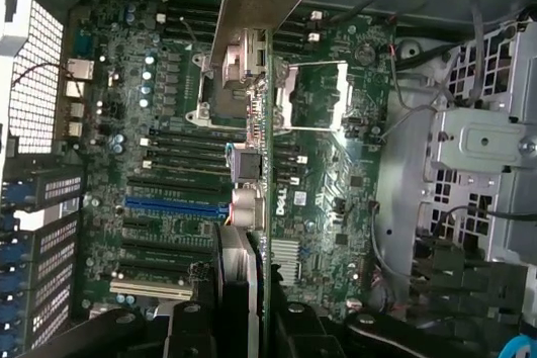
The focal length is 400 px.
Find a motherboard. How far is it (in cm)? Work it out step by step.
Position in the image: (157, 128)
Endpoints: (67, 149), (377, 170)
Size in pixels = sqrt((377 - 67)**2 + (170 - 149)**2) = 311 px
Real size ~ 30.1 cm
Distance from the camera = focal length * real size / size in pixels = 400 * 30.1 / 311 = 38.7 cm
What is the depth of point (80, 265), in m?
0.39
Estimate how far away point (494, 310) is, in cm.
31.9
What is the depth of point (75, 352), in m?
0.09
